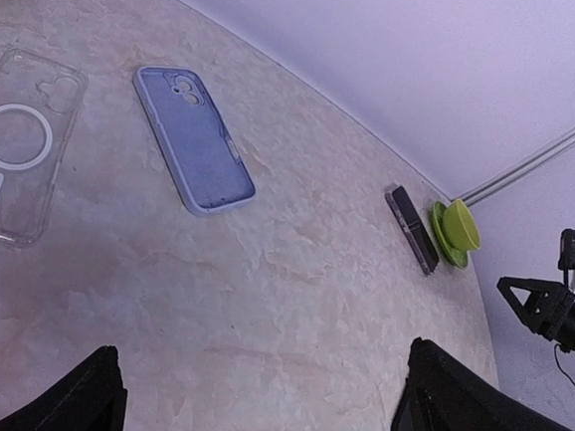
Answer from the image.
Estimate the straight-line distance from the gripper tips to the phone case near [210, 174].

My estimate: 22.0 centimetres.

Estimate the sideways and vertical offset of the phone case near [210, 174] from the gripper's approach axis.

It's 4.3 centimetres left and 3.1 centimetres down.

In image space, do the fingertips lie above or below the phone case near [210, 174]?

The fingertips appear below the phone case near [210, 174] in the image.

